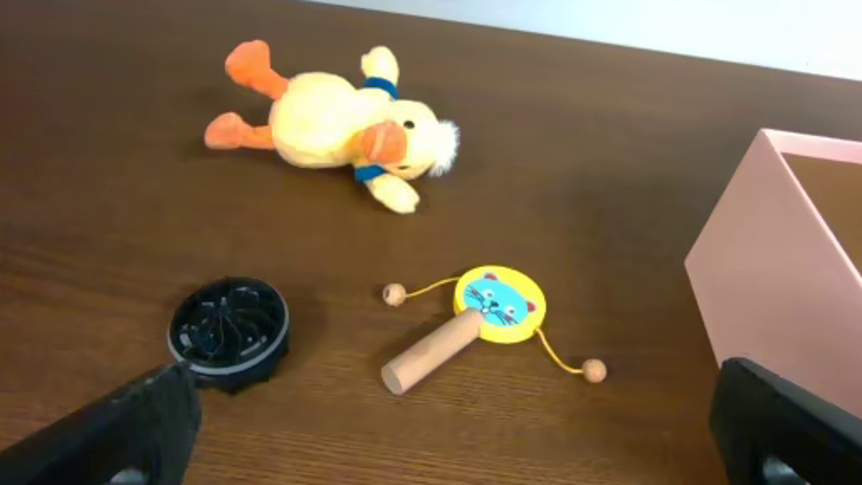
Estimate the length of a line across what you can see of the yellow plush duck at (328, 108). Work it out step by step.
Physical size ≈ 15.4 cm
Edge pixels: (227, 73), (455, 152)
Size in pixels = sqrt((455 - 227)^2 + (152 - 73)^2) = 241 px
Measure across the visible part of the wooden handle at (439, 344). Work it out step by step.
Physical size ≈ 5.8 cm
Edge pixels: (387, 384), (480, 314)
Size in pixels = sqrt((480 - 387)^2 + (384 - 314)^2) = 116 px
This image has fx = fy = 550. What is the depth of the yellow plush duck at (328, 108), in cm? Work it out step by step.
Depth = focal length * physical size / size in pixels = 550 * 15.4 / 241 = 35.1 cm
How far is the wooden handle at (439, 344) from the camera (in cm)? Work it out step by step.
Depth = focal length * physical size / size in pixels = 550 * 5.8 / 116 = 27.5 cm
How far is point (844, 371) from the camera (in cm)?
19.7
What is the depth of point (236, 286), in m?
0.261
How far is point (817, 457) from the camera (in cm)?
6.9
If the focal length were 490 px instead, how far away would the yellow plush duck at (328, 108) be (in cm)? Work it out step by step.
Depth = focal length * physical size / size in pixels = 490 * 15.4 / 241 = 31.3 cm
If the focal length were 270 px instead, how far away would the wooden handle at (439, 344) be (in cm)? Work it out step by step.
Depth = focal length * physical size / size in pixels = 270 * 5.8 / 116 = 13.5 cm
